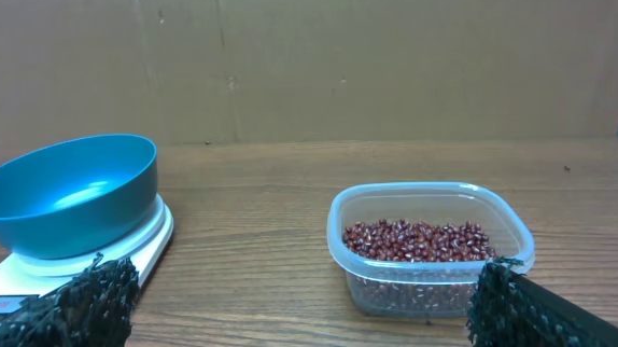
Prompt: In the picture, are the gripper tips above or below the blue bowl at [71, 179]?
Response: below

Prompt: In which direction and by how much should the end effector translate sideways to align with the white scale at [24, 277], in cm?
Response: left by 27.2

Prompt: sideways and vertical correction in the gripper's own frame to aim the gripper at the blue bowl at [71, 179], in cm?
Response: left by 28.8, then down by 13.3

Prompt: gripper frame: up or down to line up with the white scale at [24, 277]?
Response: down

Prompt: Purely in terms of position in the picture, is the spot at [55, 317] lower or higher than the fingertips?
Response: lower

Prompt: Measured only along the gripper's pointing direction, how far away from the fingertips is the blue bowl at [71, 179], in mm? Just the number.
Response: 291

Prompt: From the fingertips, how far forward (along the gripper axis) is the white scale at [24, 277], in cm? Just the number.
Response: 17.6

